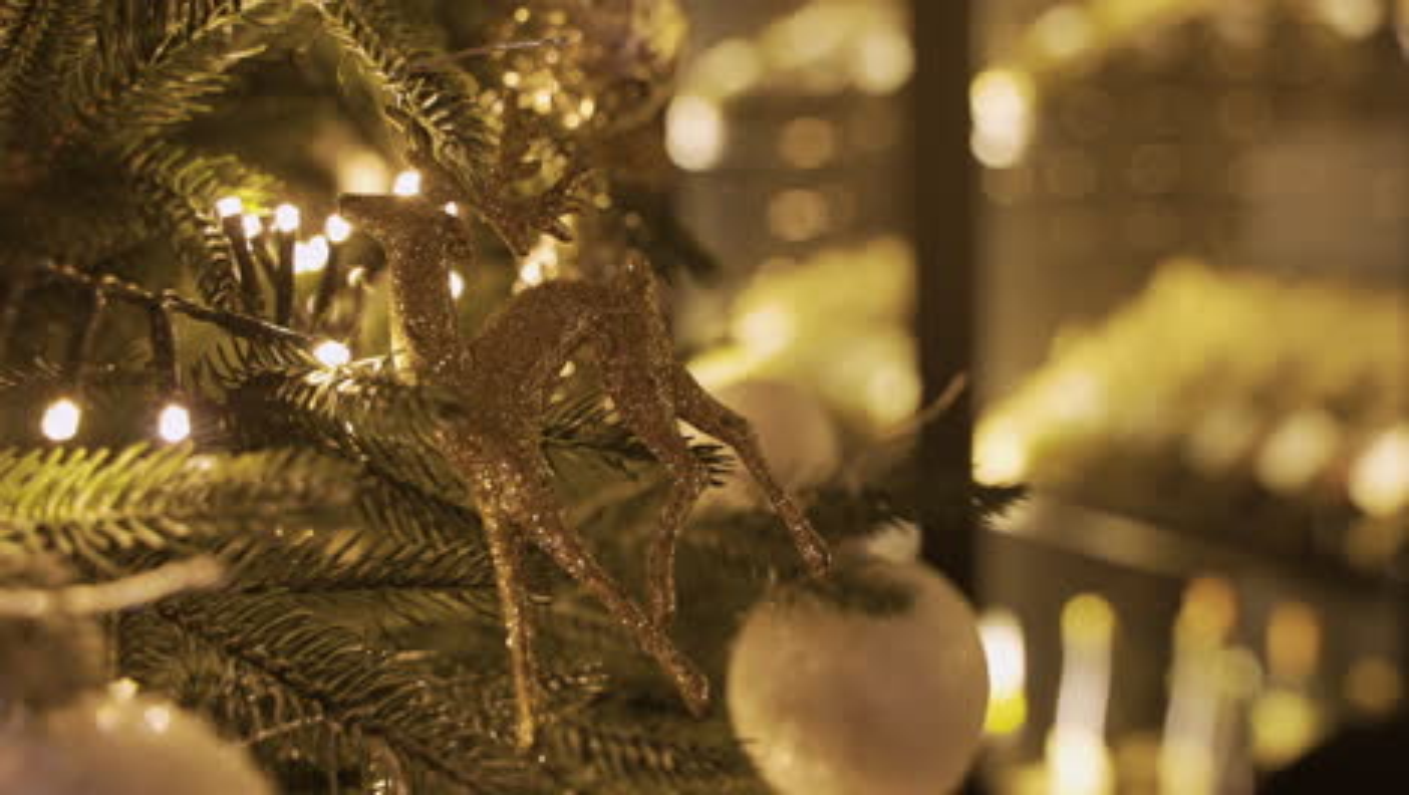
depth check: the surface at (305, 85) beyond the surface at (221, 411)?
Answer:
Yes.
Relative to the golden glitter reindeer ornament at pixel (522, 408), how far back does the surface at (660, 22) sit?
Answer:
About 19.7 cm.
How far would I have to move to get from the golden glitter reindeer ornament at pixel (522, 408) to the surface at (109, 88) in a straight line?
Answer:
About 12.8 cm.
Guess how far the surface at (109, 88) is from the lens.
Answer:
About 49.4 cm.
In the actual world, the surface at (221, 411) is how far from the surface at (305, 85)?
Answer:
About 19.9 cm.
